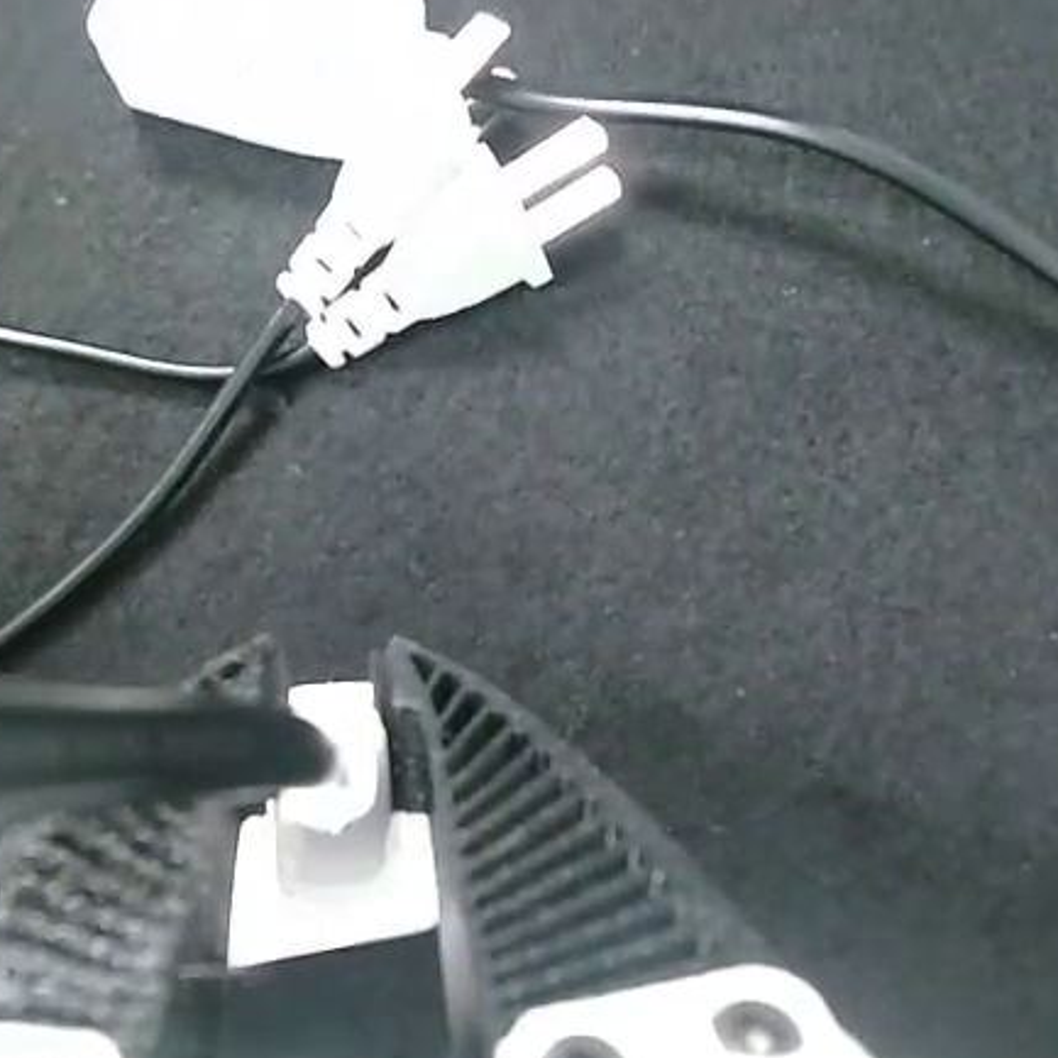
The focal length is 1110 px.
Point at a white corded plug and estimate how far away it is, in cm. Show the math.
Location: (472, 243)
Edge pixels: (423, 206), (508, 287)
Size in the image = √((508 − 423)² + (287 − 206)²) = 117 px
Real size ≈ 1.8 cm
Depth = focal length × real size / size in the image = 1110 × 1.8 / 117 = 17.1 cm
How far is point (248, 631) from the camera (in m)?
0.168
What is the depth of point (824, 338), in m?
0.169
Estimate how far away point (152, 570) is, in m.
0.172
